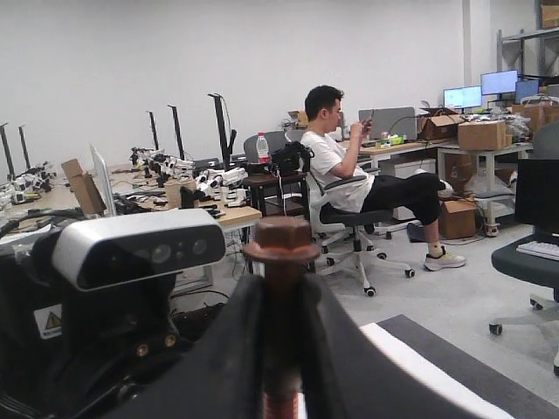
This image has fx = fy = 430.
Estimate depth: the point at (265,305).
0.11 meters
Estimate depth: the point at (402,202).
2.61 meters
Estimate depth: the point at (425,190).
2.59 meters
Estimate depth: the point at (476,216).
3.42 meters
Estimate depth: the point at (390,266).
2.96 meters
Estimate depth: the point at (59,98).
4.03 meters
